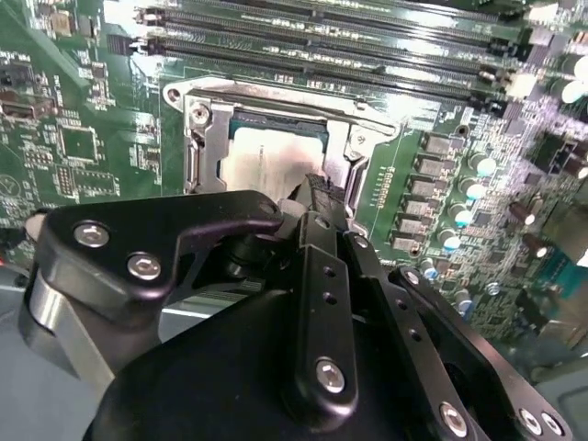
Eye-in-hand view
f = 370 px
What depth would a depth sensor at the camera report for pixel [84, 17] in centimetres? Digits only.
14.2
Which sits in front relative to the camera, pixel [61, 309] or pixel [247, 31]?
pixel [61, 309]
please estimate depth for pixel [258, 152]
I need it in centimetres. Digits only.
15.9
